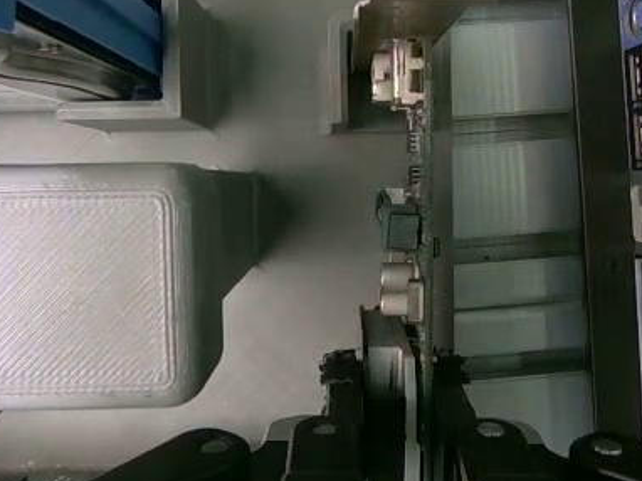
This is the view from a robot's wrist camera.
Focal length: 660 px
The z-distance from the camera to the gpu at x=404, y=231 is 14.6 cm.
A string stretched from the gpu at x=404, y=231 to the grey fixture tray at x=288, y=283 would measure 8.0 cm.
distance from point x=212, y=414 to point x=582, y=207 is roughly 13.6 cm
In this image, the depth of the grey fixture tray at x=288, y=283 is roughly 21.9 cm.
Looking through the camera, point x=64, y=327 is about 7.7 cm away.
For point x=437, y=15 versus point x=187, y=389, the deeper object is point x=437, y=15.
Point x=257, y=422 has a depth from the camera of 22.3 cm.
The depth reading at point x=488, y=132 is 21.6 cm.
